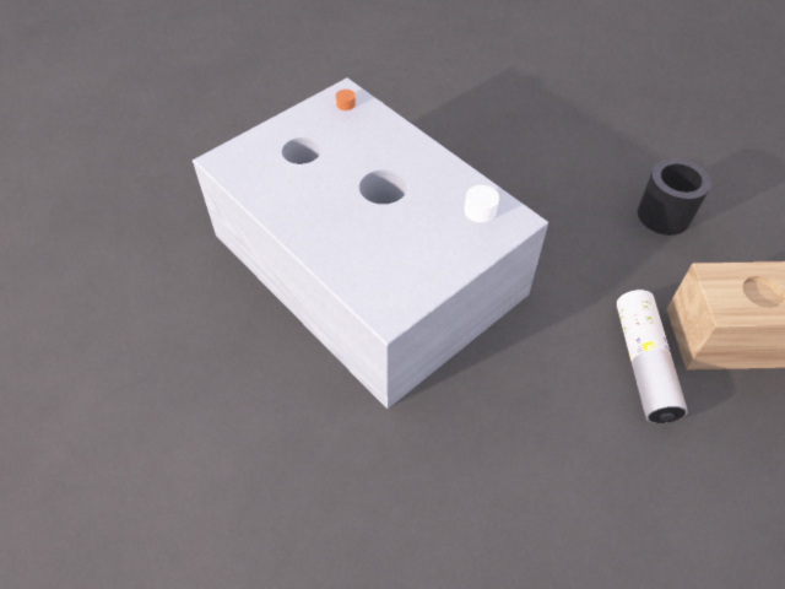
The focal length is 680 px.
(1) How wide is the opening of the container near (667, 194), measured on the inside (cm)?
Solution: 2.2 centimetres
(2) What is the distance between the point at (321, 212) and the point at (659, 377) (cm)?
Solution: 17.4 centimetres
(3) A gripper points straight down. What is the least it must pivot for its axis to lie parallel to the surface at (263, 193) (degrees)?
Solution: 90 deg
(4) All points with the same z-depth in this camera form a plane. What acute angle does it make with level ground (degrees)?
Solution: 36 deg
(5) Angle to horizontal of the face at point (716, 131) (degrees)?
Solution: 0 deg
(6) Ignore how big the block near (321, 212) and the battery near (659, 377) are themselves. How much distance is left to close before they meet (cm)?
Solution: 4.4 centimetres
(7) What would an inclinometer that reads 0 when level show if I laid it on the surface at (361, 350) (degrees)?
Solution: 90 deg
